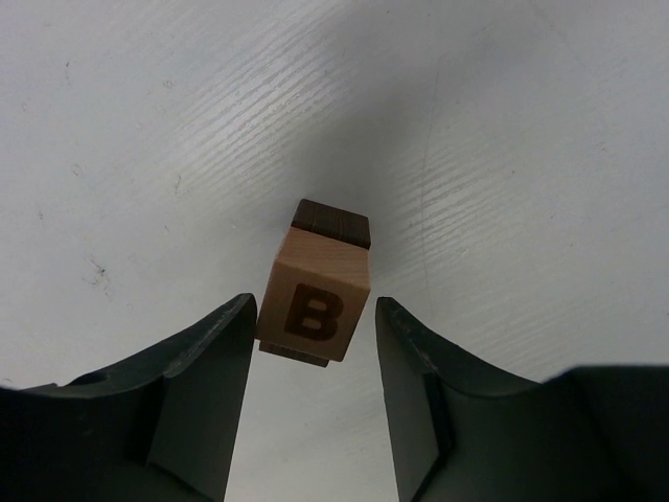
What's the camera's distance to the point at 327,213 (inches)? 6.4
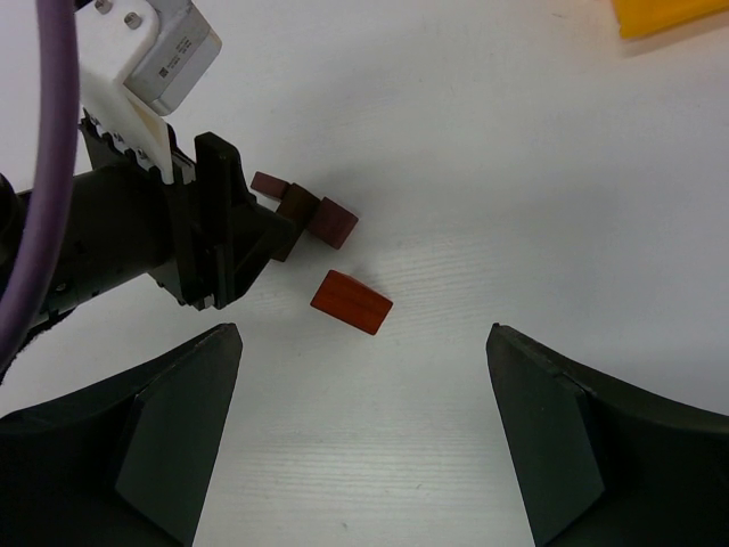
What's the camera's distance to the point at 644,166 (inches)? 11.7
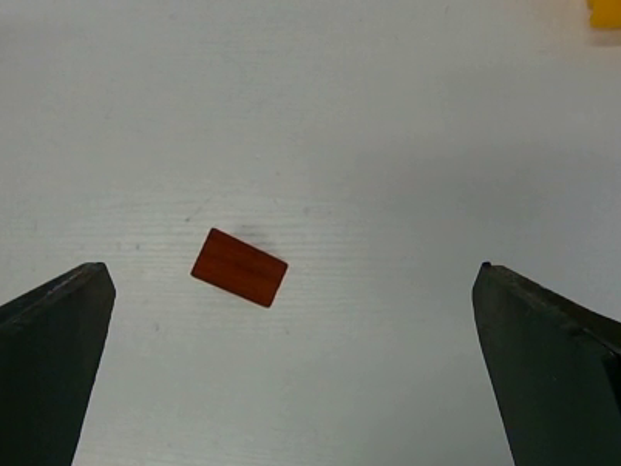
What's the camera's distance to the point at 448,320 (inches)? 14.1
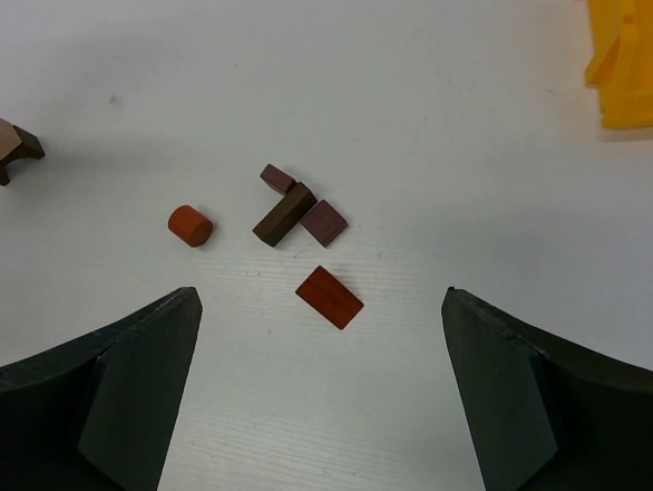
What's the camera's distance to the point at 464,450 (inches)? 13.2
